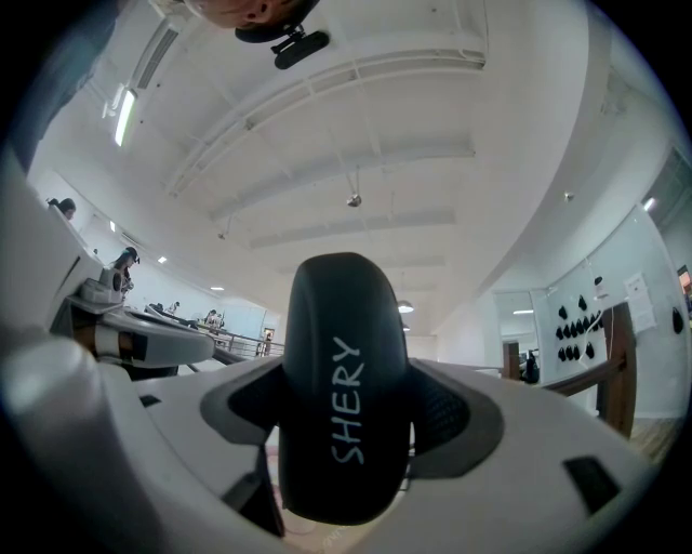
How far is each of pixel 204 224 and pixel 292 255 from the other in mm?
2737

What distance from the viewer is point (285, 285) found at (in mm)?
6334

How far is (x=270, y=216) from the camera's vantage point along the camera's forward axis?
3668mm

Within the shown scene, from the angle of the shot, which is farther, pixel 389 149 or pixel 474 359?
pixel 474 359

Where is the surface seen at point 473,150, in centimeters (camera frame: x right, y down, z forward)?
(181.2, -187.8, 165.0)

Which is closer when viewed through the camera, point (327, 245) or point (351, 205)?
point (351, 205)

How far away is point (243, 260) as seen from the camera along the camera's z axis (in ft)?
15.57

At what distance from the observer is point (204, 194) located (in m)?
2.81

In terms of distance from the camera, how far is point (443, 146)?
1.80 m

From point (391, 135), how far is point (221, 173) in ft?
10.37

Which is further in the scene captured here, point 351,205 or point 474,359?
point 474,359

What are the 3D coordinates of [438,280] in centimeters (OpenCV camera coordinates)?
(311.8, 1.3, 522.5)

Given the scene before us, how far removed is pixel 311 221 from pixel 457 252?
345.9cm

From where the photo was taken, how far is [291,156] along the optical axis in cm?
223.0

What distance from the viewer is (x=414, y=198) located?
9.271ft

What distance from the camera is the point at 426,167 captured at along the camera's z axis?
7.207 ft

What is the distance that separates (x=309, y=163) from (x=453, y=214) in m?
3.01

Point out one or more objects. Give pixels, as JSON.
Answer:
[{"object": "glasses case", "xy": [343, 390]}]
